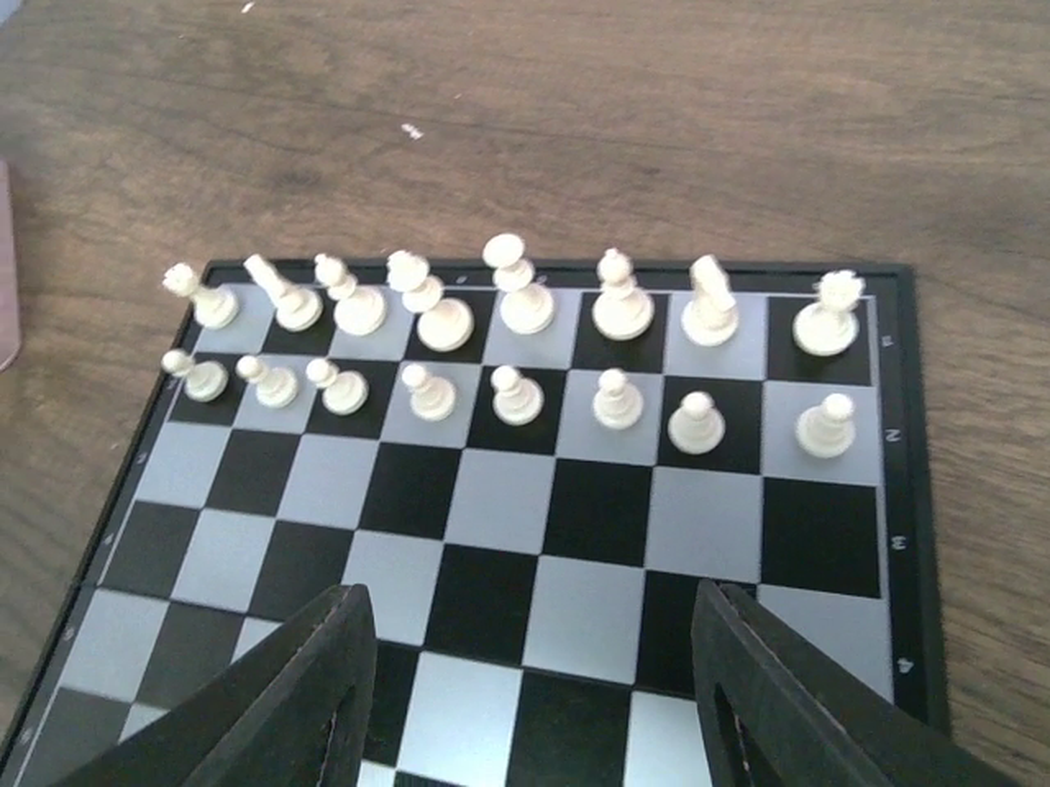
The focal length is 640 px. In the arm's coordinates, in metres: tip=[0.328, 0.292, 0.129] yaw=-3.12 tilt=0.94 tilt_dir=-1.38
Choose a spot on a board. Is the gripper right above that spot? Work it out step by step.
Board: at (530, 558)
Where the gripper would land: (608, 672)
Gap right in the image ≈ -0.022 m
Gap up in the image ≈ 0.032 m
Image right, in the arm's axes = (cos(yaw), sin(yaw)) = (cos(-3.12), sin(-3.12)) = (-1.000, -0.022)
Image up, in the arm's axes = (-sin(yaw), cos(yaw)) = (0.022, -1.000)
Move = gap right × image right + gap up × image up = -0.022 × (-1.000, -0.022) + 0.032 × (0.022, -1.000) = (0.023, -0.032) m
Target = tip + move = (0.328, 0.292) + (0.023, -0.032) = (0.351, 0.260) m
Distance to move = √(0.023² + (-0.032)²) = 0.039 m
Lined up (within 0.02 m)? 0.039 ≥ 0.02, so no
